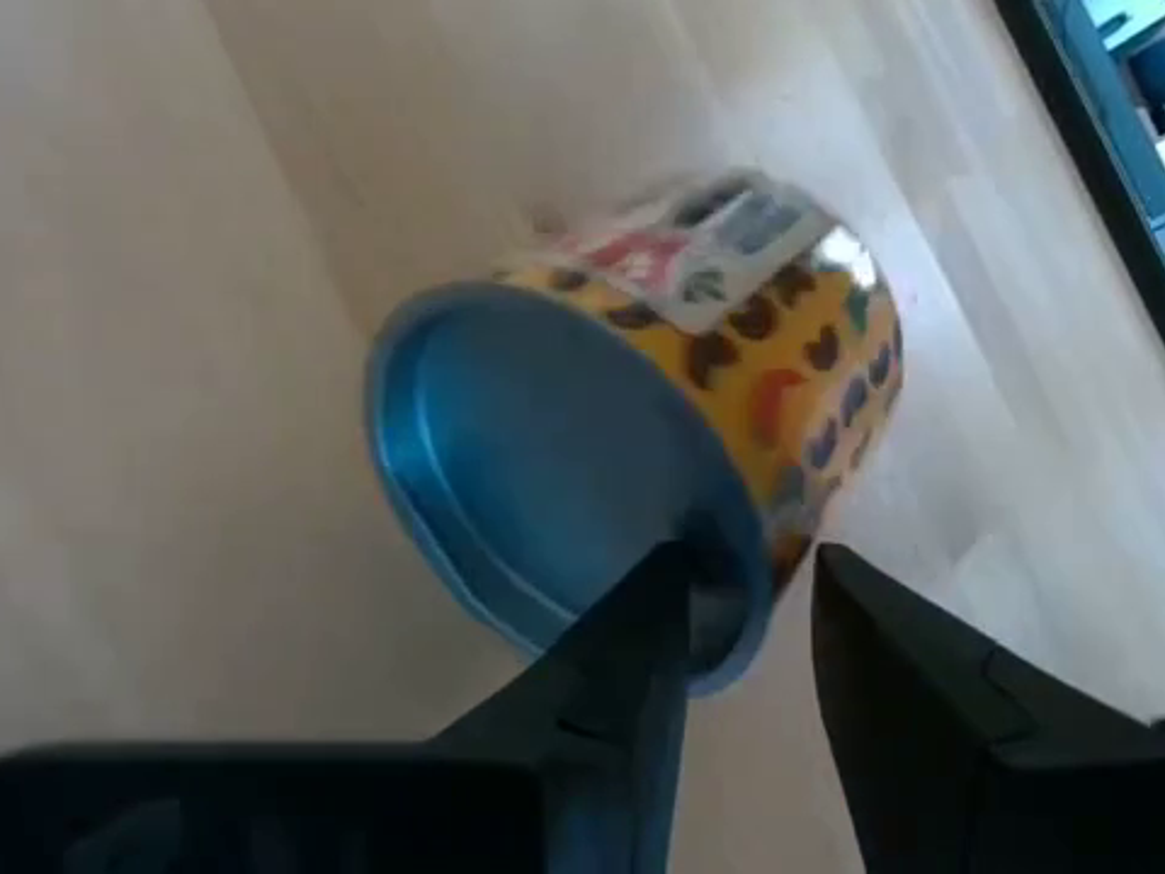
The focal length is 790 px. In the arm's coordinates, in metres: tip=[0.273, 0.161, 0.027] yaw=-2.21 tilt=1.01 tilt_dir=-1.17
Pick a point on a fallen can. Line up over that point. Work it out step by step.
Fallen can: pixel (634, 416)
Spot straight below the gripper: (574, 630)
Gap right in the image ≈ -0.024 m (measured parallel to the ground, though from here the point appears right of the landing spot)
Gap up in the image ≈ 0.014 m
Image right, in the arm's axes = (cos(yaw), sin(yaw)) = (cos(-2.21), sin(-2.21)) = (-0.597, -0.803)
Image up, in the arm's axes = (-sin(yaw), cos(yaw)) = (0.803, -0.597)
Move = gap right × image right + gap up × image up = -0.024 × (-0.597, -0.803) + 0.014 × (0.803, -0.597) = (0.026, 0.011) m
New position = tip + move = (0.273, 0.161) + (0.026, 0.011) = (0.299, 0.172) m
Length of the move = √(0.026² + 0.011²) = 0.028 m
Lined up before moving (within 0.02 m)? 0.028 ≥ 0.02, so no
